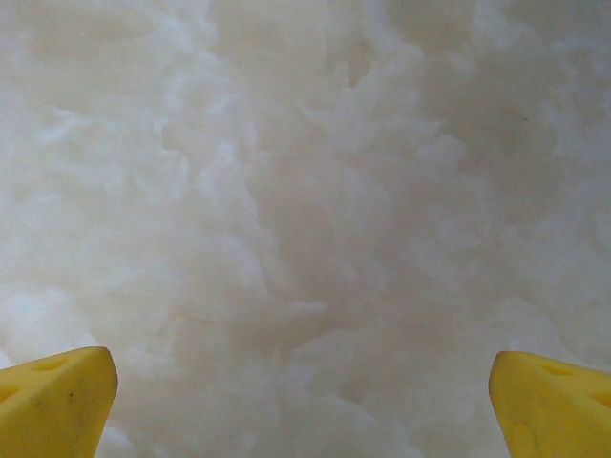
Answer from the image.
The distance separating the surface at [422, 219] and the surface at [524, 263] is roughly 48 mm.
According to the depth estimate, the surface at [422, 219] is 155 mm from the camera.
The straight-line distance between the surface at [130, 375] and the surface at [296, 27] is 154 mm.
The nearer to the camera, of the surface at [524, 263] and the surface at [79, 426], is the surface at [79, 426].
